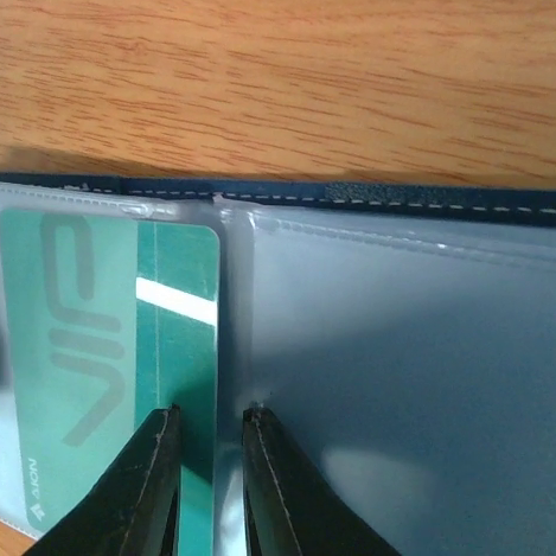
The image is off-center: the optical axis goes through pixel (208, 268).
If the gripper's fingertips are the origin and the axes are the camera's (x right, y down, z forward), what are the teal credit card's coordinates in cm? (-2.0, -2.8, -0.1)
